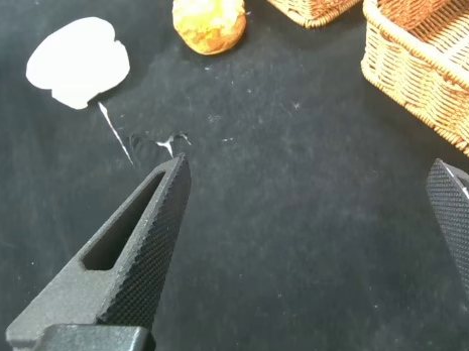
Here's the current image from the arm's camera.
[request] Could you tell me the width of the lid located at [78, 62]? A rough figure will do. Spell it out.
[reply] nine centimetres
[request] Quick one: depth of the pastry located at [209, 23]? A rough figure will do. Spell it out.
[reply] thirty-four centimetres
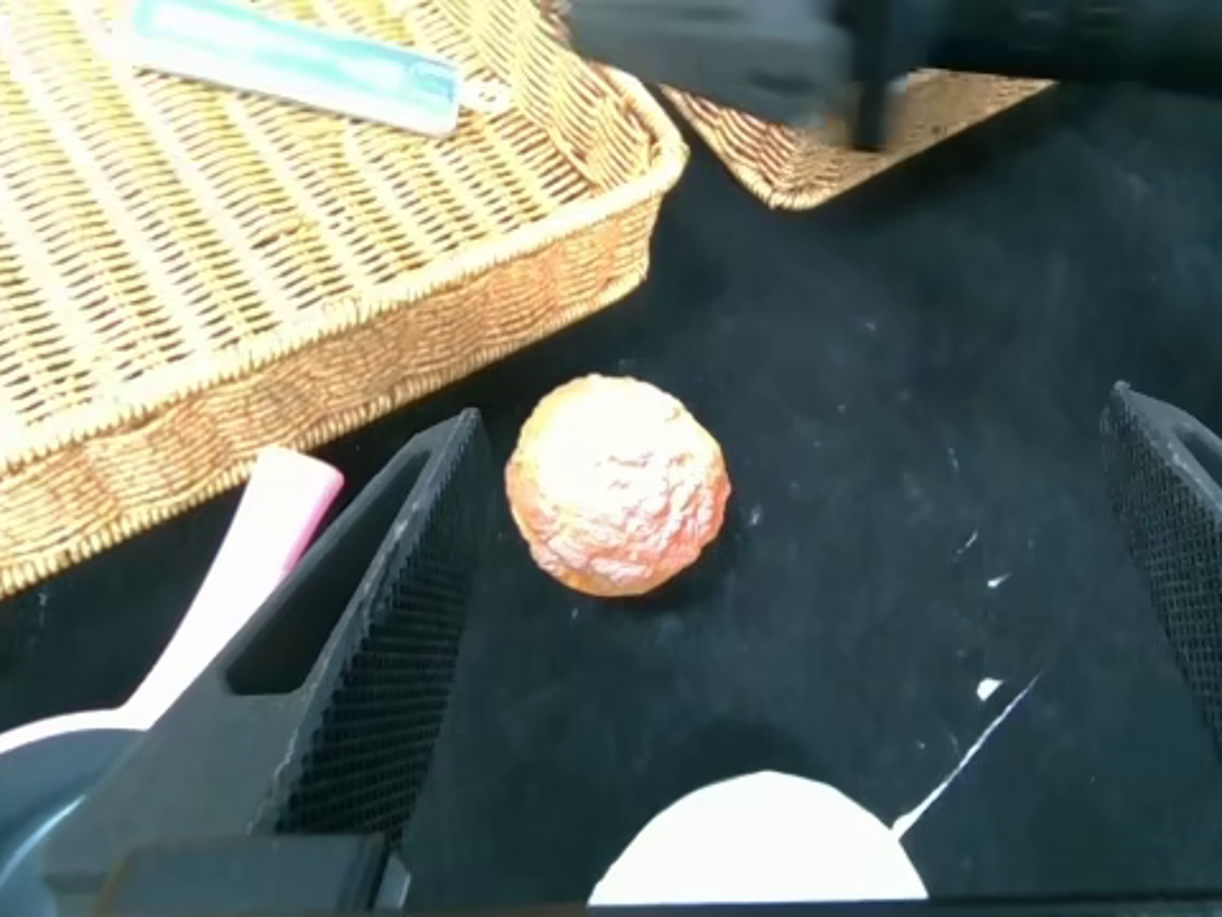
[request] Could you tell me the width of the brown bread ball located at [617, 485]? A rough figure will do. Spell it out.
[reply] seven centimetres
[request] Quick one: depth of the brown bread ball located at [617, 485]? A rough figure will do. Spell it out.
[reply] twenty-five centimetres
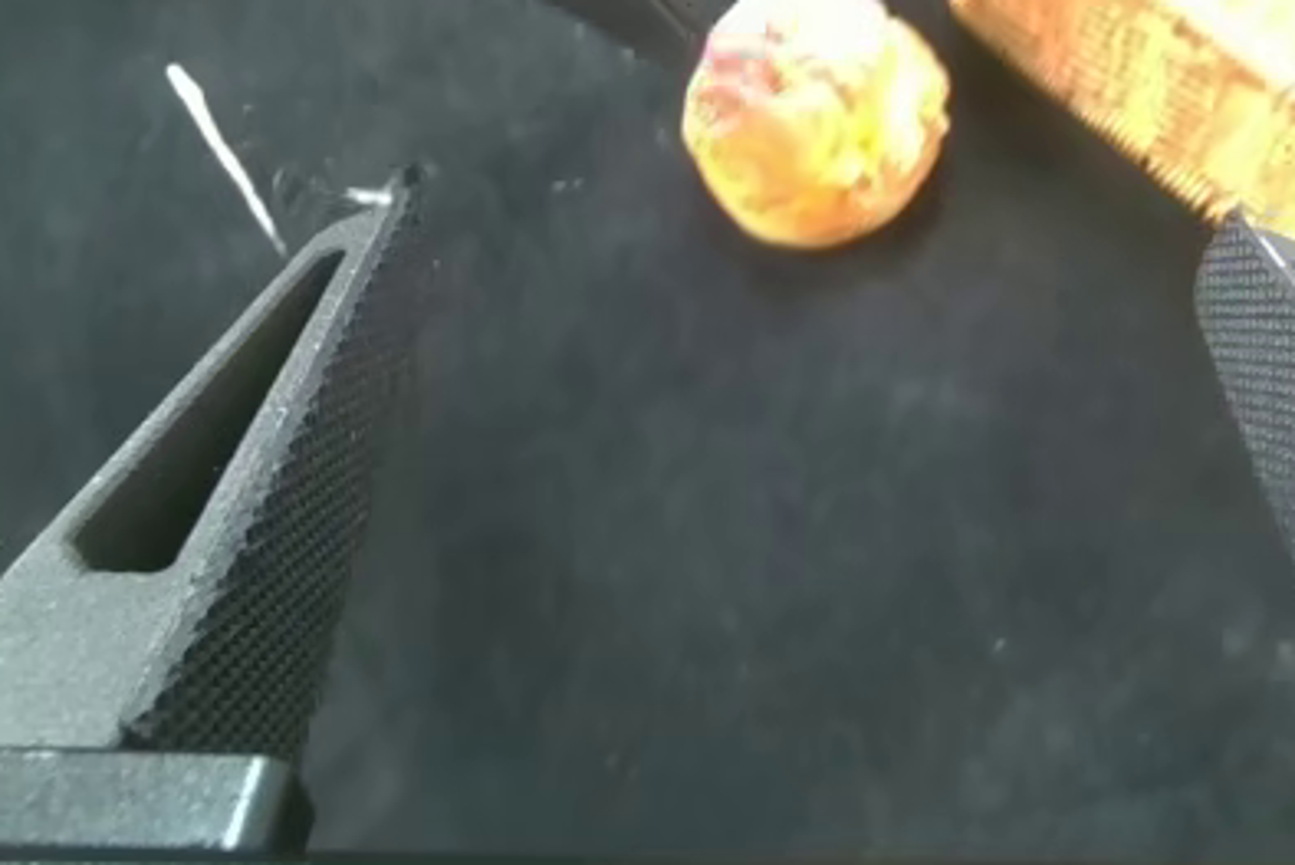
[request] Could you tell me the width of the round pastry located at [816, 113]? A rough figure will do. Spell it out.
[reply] eight centimetres
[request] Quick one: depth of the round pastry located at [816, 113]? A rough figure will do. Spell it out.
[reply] thirty centimetres
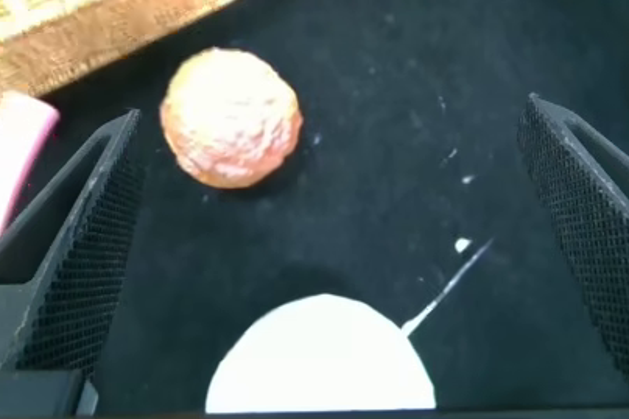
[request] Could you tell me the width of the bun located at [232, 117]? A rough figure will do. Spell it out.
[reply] seven centimetres
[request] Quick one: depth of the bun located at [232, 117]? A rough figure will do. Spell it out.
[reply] twenty-five centimetres
